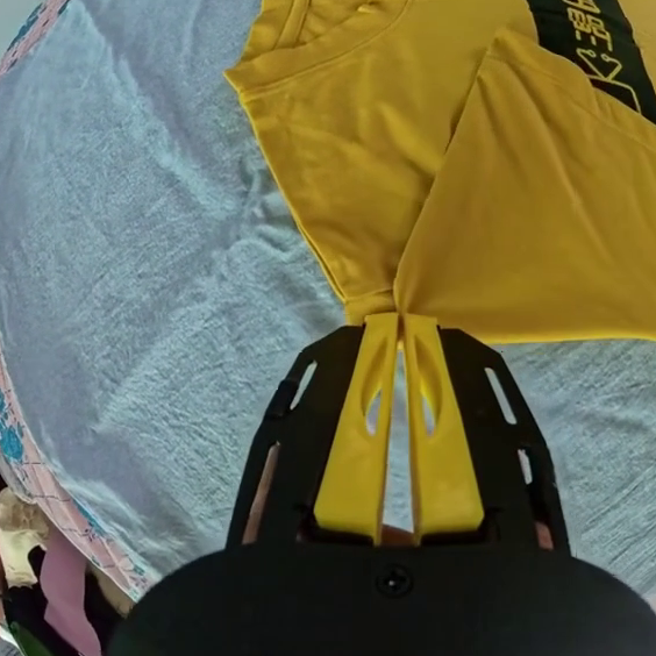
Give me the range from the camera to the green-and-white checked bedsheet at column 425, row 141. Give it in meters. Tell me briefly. I don't see a green-and-white checked bedsheet.
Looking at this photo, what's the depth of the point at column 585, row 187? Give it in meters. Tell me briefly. About 0.164 m from the camera.
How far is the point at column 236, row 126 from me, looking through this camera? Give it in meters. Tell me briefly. 0.213 m or so.
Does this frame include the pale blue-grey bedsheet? Yep
